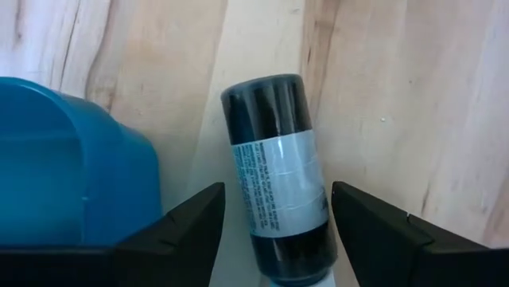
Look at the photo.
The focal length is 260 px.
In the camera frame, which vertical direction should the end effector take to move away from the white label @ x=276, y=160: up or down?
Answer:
Down
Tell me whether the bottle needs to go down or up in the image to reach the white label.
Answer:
Down
